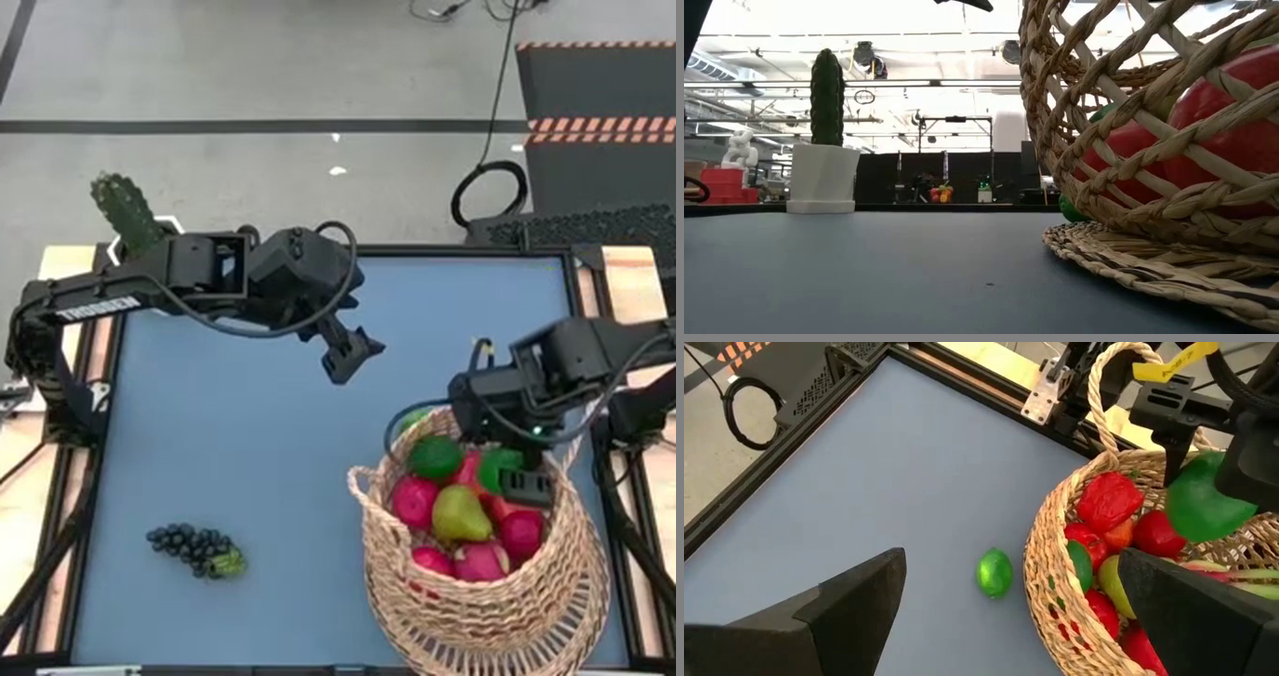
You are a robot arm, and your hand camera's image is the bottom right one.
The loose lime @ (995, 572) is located 30.2 centimetres from the end effector's fingertips.
